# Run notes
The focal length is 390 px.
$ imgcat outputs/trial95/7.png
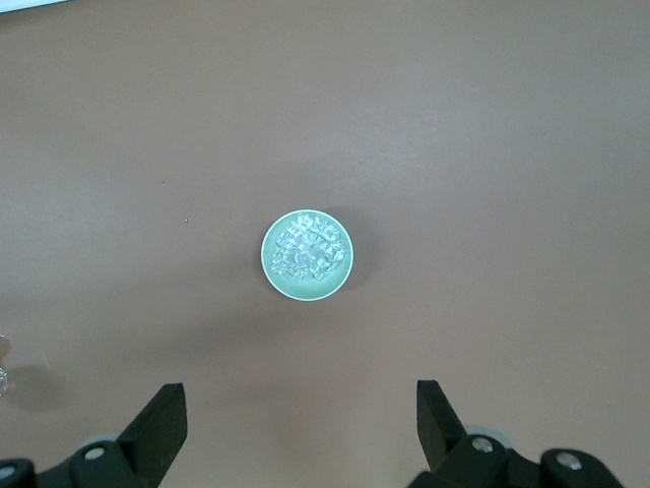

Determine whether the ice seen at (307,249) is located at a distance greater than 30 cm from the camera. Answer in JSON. {"value": true}
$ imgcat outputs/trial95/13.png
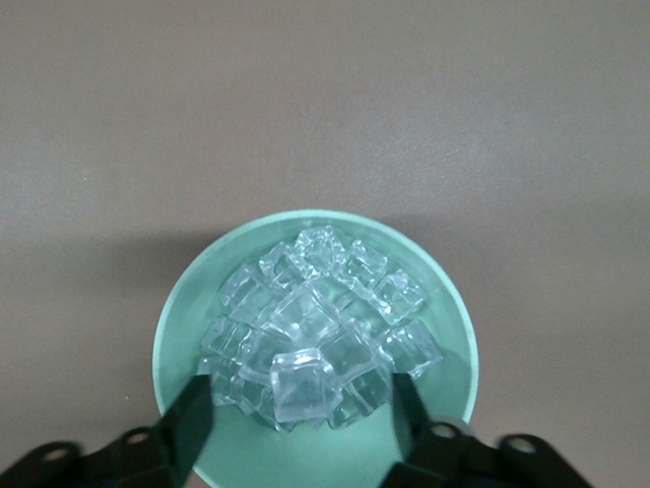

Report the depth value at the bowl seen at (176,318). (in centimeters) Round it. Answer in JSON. {"value_cm": 16}
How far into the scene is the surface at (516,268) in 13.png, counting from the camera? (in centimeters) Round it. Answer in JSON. {"value_cm": 21}
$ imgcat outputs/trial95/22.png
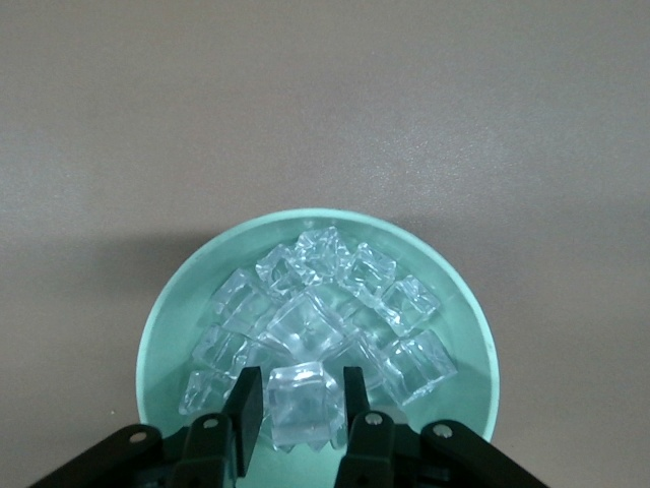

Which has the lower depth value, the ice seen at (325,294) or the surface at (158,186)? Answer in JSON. {"value": "ice seen at (325,294)"}
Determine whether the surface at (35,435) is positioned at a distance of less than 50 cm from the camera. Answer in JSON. {"value": true}
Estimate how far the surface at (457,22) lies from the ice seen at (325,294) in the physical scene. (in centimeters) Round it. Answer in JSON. {"value_cm": 14}
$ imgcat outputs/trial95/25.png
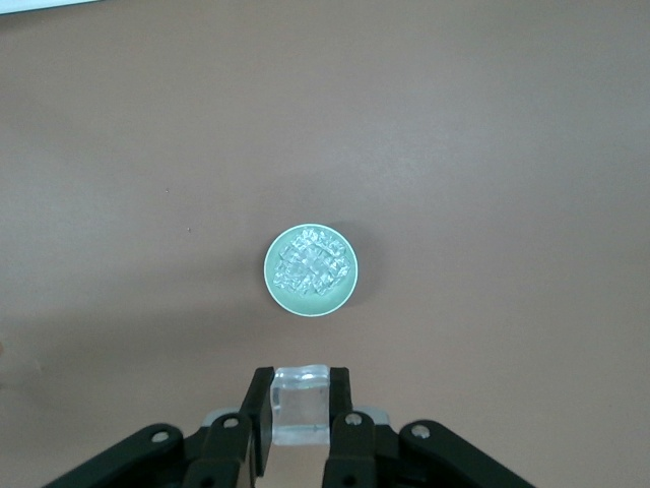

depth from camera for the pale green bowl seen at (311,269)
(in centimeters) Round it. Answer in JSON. {"value_cm": 58}
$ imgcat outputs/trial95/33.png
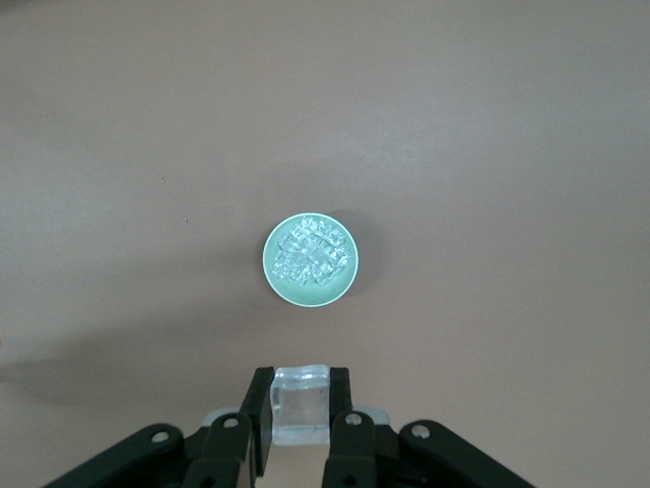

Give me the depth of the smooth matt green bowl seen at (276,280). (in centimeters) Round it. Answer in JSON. {"value_cm": 57}
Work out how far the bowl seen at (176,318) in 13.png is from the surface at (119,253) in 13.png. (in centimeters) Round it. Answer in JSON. {"value_cm": 7}
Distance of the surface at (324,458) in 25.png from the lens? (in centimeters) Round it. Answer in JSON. {"value_cm": 65}
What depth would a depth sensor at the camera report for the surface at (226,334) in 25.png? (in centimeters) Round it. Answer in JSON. {"value_cm": 63}
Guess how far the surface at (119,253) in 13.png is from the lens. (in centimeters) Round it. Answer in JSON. {"value_cm": 21}
